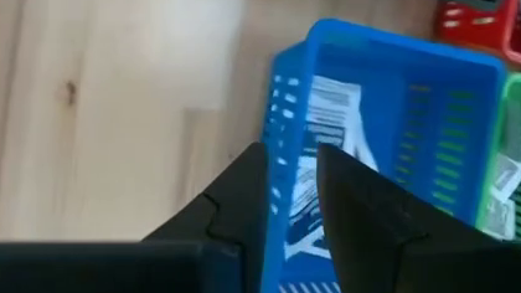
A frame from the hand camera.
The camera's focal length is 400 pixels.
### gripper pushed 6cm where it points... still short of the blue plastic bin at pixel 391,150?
Yes

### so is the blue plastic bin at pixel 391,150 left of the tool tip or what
No

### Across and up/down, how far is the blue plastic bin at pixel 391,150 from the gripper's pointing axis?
Right: 7.2cm, down: 6.6cm

